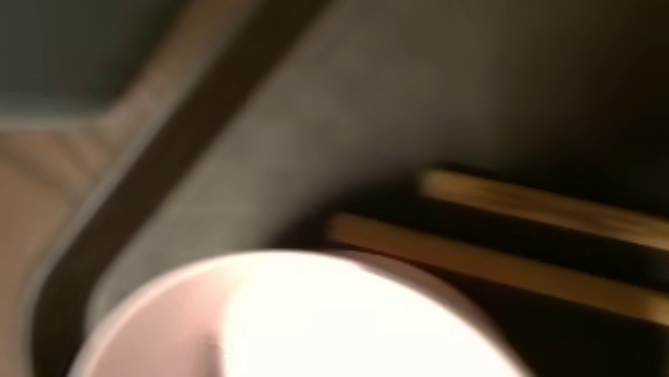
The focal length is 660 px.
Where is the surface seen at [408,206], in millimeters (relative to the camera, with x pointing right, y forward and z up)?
(20, 173, -5)

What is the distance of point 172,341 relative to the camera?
0.559 feet

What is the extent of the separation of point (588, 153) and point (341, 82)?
6.5 cm

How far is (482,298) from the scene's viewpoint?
0.170 metres

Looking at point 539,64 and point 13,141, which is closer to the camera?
point 539,64

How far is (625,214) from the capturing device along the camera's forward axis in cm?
15.7

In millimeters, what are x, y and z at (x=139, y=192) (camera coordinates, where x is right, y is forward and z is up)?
(-55, 192, -1)

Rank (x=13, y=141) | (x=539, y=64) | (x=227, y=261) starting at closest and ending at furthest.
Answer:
(x=227, y=261)
(x=539, y=64)
(x=13, y=141)

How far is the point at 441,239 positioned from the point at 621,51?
63 millimetres

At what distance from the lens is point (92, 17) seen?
0.158m

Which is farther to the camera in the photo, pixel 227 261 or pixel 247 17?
pixel 247 17

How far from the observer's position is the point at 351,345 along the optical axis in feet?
0.594

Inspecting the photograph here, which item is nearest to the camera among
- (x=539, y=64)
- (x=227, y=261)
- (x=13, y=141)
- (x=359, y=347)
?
(x=227, y=261)

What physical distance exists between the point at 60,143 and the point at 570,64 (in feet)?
0.478

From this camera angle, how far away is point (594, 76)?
156 mm

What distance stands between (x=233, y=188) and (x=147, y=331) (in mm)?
47

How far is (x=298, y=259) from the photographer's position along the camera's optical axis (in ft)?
0.434

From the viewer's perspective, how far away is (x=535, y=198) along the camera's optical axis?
0.162 m

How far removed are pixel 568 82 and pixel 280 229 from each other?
0.084 meters

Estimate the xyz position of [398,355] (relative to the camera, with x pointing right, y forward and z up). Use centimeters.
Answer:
(1.8, 17.8, -4.6)

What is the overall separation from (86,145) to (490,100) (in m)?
0.117

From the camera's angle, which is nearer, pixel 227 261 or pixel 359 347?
pixel 227 261

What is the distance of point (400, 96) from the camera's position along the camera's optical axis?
0.556 ft
